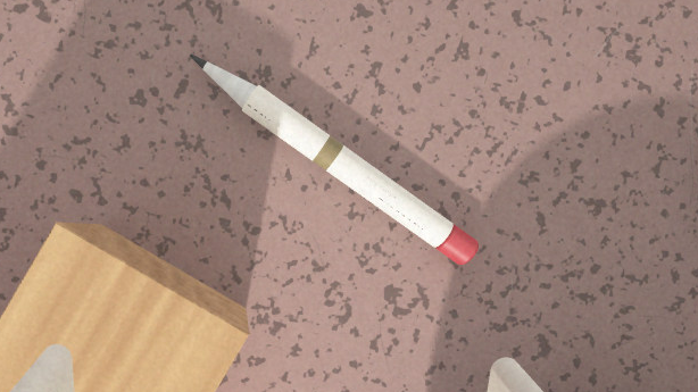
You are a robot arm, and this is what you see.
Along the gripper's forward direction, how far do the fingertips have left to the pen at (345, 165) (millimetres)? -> About 81 millimeters, forward only.
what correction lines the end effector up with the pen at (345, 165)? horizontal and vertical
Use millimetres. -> Go 24 millimeters right and 40 millimeters up.
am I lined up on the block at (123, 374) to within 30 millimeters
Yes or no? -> no
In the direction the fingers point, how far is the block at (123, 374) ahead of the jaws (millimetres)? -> Estimated 20 millimeters.
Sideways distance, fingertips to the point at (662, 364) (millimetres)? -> Estimate: 150 millimeters right.
